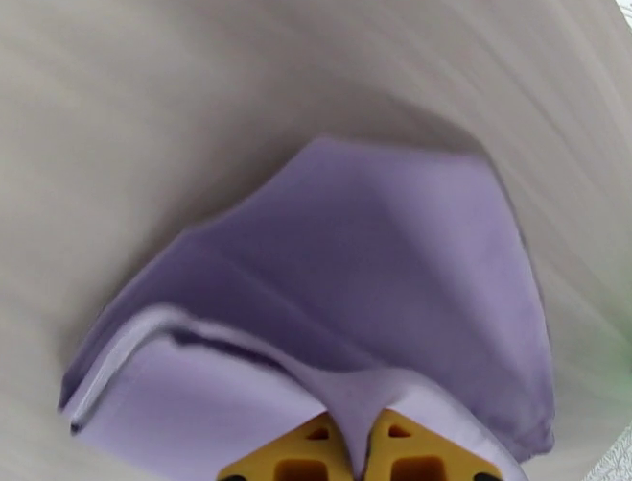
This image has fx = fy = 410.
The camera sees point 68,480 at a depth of 178 mm.
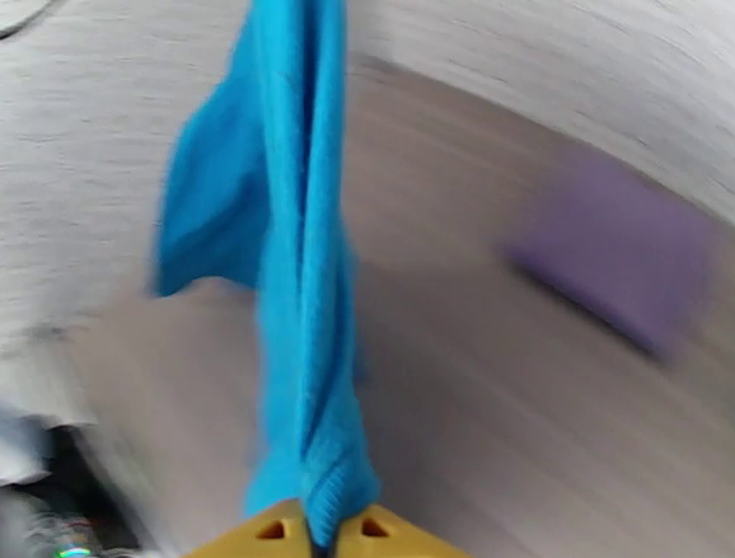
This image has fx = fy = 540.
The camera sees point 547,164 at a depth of 676 mm.
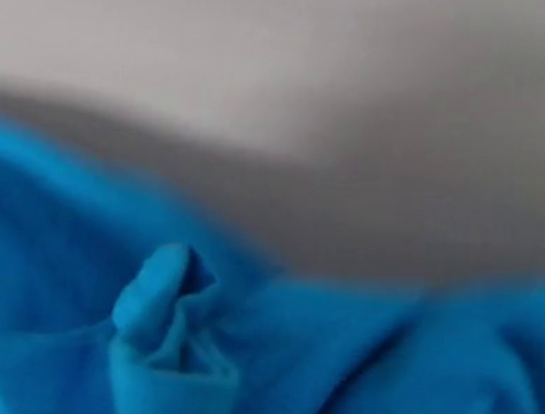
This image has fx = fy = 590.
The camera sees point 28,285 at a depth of 178 mm.
